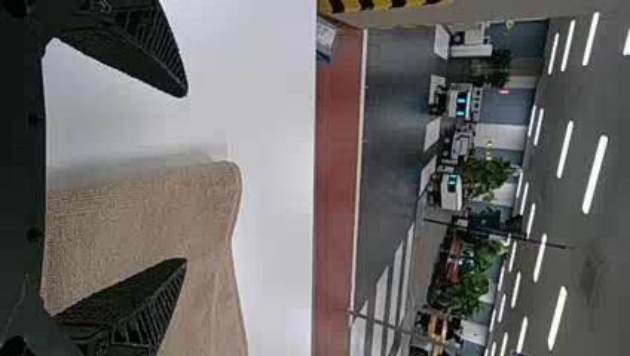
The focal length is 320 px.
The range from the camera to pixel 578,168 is 5.8 meters.
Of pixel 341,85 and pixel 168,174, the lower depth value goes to pixel 168,174.
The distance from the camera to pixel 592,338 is 4.1 meters.
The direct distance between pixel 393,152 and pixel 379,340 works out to 3.1 meters.
